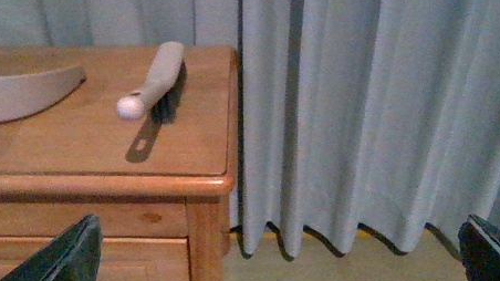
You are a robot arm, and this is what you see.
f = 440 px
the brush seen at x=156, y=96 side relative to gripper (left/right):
Left.
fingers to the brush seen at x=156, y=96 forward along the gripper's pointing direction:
37.3 cm.
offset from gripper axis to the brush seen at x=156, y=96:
10.4 cm left and 14.4 cm down.
